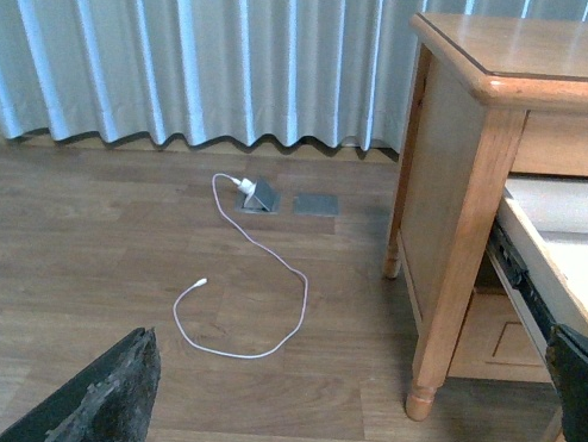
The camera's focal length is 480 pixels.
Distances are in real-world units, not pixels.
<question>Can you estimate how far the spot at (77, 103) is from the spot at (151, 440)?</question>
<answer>approximately 48.1 inches</answer>
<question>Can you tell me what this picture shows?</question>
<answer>A white cable runs across a wood-look floor from a plug at a raised floor outlet, with pale curtains behind and a piece of wooden furniture on the right.</answer>
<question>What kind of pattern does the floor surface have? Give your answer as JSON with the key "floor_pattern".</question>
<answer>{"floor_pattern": "wood grain planks"}</answer>
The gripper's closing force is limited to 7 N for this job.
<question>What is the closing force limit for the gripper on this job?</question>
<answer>The closing force limit is 7 N.</answer>
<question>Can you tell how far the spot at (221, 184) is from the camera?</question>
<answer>approximately 55.0 inches</answer>
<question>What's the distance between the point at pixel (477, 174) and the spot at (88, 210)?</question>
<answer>approximately 41.6 inches</answer>
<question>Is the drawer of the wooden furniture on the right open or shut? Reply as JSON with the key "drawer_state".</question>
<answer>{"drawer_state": "open"}</answer>
